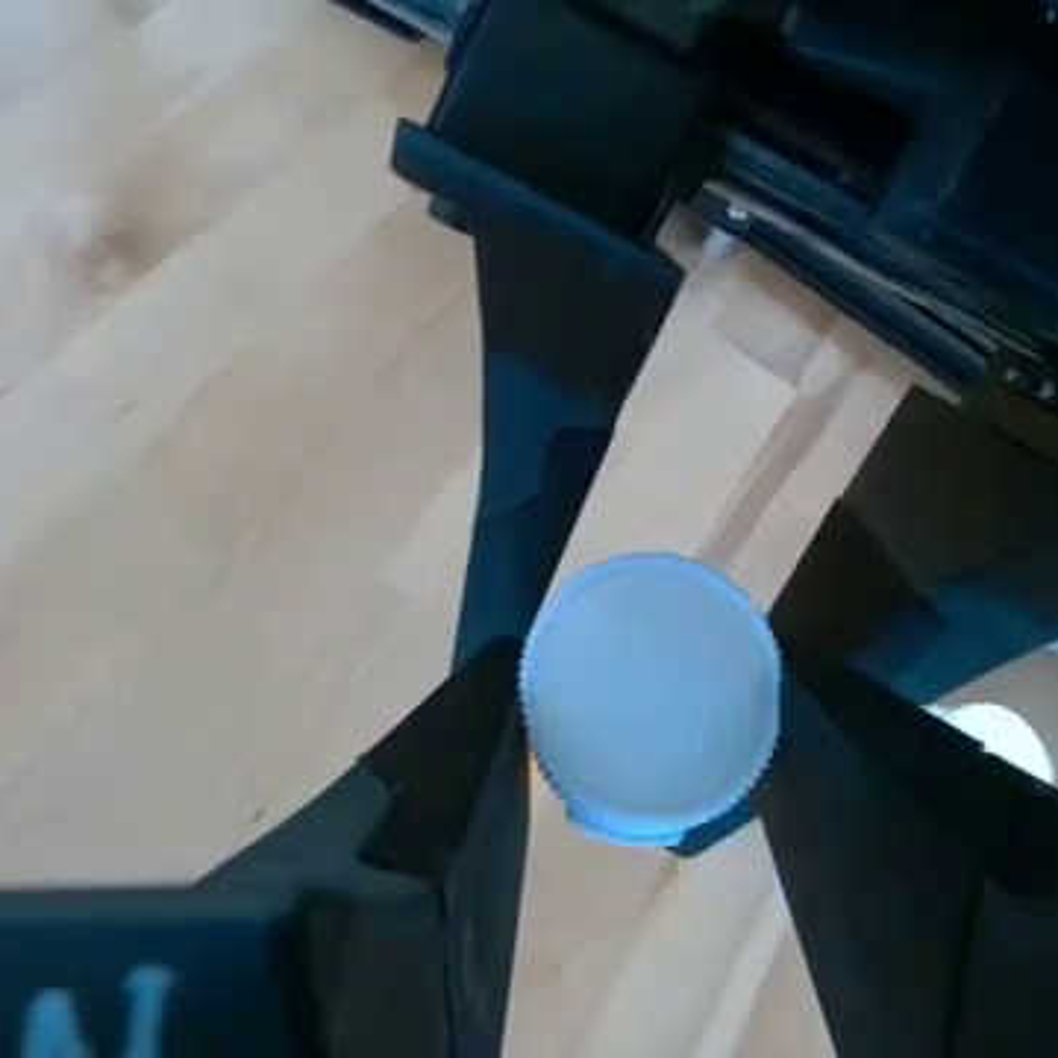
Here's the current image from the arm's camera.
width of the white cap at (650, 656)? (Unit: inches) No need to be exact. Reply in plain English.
Best guess: 1 in.

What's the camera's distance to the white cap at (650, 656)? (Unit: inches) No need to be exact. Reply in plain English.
It's about 4 in away.

